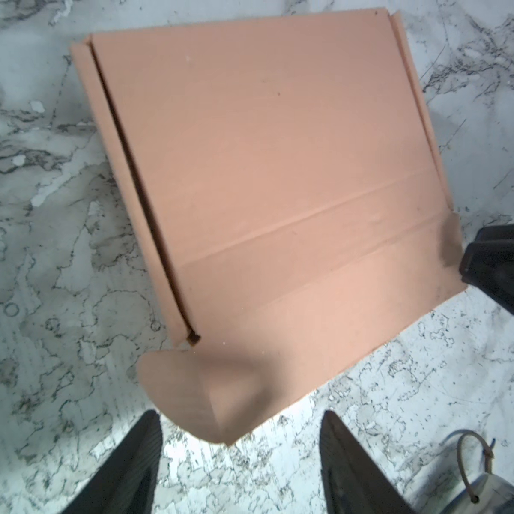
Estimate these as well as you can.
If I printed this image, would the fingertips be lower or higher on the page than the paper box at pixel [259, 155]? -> In the image, the fingertips appear lower than the paper box at pixel [259, 155].
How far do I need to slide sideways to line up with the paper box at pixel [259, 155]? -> Approximately 9 millimetres to the right.
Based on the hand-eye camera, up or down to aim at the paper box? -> Go up to aim at the paper box.
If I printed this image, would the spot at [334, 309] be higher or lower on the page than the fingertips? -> In the image, the spot at [334, 309] appears higher than the fingertips.
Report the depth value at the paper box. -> I'd say 105 millimetres.
